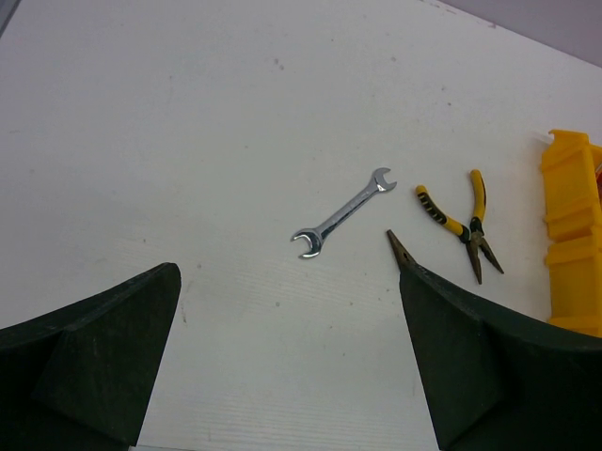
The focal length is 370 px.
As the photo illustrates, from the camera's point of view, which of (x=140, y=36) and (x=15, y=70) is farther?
(x=140, y=36)

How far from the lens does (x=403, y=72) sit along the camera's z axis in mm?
543

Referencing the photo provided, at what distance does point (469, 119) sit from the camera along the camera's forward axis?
55.2 cm

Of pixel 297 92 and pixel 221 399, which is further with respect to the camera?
pixel 297 92

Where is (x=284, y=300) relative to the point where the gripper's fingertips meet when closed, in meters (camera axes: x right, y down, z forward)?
(-0.015, 0.059, 0.250)

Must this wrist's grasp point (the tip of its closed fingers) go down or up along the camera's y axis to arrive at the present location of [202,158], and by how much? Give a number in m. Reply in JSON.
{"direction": "up", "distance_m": 0.099}

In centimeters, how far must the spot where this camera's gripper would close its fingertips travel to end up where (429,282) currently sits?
5.6

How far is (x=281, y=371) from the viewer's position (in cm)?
37.9

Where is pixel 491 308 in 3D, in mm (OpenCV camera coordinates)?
(48, 20, 94)

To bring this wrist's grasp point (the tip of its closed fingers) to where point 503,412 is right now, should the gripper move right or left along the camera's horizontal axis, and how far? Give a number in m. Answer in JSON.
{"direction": "right", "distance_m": 0.047}

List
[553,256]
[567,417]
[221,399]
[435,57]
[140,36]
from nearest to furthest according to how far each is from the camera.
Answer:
[567,417], [221,399], [140,36], [553,256], [435,57]

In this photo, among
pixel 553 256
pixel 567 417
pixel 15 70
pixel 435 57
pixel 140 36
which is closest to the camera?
pixel 567 417

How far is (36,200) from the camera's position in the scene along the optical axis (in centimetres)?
36.0

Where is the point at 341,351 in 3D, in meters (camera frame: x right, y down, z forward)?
(0.042, 0.133, 0.402)

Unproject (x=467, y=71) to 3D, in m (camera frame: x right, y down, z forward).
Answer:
(0.263, -0.254, 0.582)

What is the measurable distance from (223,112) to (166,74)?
8.1 cm

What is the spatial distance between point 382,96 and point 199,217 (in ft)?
1.012

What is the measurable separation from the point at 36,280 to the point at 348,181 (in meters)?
0.348

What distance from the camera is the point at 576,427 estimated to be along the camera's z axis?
0.192 feet

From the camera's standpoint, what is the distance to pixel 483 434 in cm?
8.3

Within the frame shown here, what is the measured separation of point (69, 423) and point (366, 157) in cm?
44.4

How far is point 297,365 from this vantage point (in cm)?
38.5

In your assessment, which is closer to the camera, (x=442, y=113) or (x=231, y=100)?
(x=231, y=100)

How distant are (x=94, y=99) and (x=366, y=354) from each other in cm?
41.5

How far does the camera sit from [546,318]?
48.8 cm

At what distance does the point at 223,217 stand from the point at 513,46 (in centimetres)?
59.3

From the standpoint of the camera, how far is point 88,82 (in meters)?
0.407
